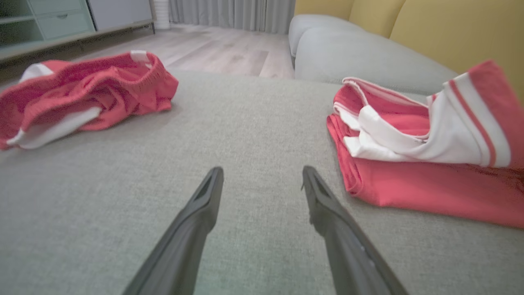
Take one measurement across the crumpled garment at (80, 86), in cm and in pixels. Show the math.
True span ≈ 7.5 cm
Edge pixels: (74, 62), (93, 130)
Apparent span = √((93 - 74)² + (130 - 62)²) = 71 px
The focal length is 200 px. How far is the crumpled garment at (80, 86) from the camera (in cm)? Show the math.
Depth = focal length × true span / apparent span = 200 × 7.5 / 71 = 21.1 cm
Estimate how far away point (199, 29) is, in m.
2.909
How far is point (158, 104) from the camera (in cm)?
24.7
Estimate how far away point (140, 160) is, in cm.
18.7
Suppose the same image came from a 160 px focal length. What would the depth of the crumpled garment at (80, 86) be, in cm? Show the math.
Depth = focal length × true span / apparent span = 160 × 7.5 / 71 = 16.9 cm
